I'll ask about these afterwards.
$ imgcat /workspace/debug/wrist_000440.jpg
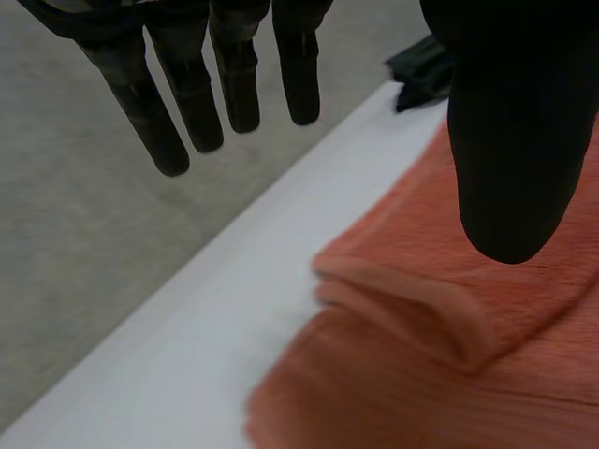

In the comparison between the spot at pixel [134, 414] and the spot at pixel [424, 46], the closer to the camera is the spot at pixel [134, 414].
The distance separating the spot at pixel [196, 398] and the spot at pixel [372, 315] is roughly 6.1 inches.
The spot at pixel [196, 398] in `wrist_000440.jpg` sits 11.0 inches from the camera.
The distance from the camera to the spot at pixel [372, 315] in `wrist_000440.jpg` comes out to 8.9 inches.
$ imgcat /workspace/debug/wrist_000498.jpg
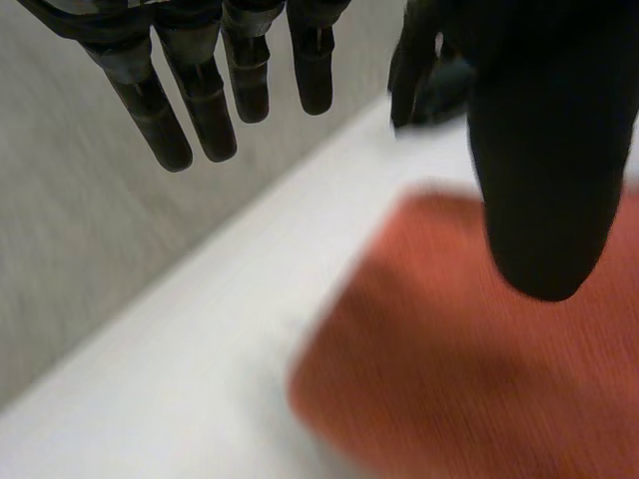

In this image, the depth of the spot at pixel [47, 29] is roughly 21.4 inches.
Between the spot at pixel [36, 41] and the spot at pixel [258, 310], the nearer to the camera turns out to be the spot at pixel [258, 310].
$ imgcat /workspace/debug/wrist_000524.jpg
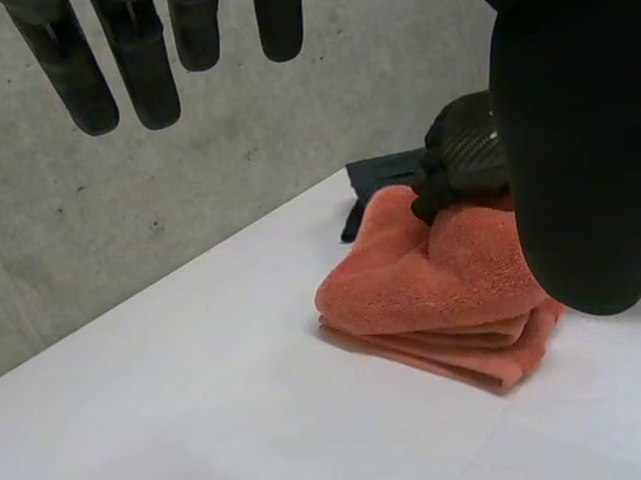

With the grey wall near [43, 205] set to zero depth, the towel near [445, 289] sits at -10.2 inches.
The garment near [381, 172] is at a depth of 26.2 inches.
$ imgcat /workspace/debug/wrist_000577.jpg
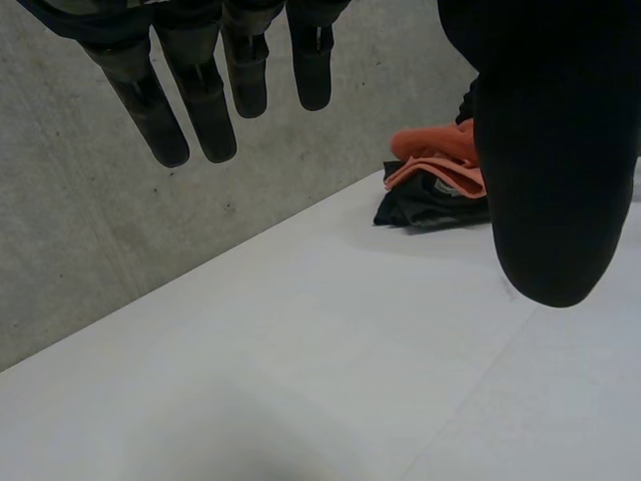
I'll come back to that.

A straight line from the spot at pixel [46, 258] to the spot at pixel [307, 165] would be 19.8 inches long.
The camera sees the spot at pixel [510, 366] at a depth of 11.8 inches.
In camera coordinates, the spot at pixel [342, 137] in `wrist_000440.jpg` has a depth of 27.7 inches.
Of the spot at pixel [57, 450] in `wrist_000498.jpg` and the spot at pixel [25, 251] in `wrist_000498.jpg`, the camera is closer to the spot at pixel [57, 450] in `wrist_000498.jpg`.
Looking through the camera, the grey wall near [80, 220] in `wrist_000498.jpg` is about 23.0 inches away.
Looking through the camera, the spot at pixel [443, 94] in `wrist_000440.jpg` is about 19.5 inches away.
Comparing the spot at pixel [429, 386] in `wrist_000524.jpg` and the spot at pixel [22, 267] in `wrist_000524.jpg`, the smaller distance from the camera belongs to the spot at pixel [429, 386] in `wrist_000524.jpg`.
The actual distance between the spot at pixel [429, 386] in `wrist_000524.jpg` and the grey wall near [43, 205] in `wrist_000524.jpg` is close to 20.4 inches.
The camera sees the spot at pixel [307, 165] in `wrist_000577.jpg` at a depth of 33.4 inches.
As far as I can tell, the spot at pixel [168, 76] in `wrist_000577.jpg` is 25.2 inches from the camera.
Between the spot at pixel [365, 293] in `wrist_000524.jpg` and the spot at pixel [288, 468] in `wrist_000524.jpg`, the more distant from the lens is the spot at pixel [365, 293] in `wrist_000524.jpg`.
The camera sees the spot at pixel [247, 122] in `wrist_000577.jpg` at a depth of 29.3 inches.
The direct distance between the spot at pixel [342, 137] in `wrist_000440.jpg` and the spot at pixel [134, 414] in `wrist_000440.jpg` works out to 22.0 inches.
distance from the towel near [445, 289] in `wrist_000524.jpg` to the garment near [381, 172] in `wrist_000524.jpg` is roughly 12.7 inches
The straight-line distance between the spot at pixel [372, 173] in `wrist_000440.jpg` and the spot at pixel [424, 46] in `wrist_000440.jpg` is 10.7 inches.
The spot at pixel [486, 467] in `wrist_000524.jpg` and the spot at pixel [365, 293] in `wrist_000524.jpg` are 6.2 inches apart.
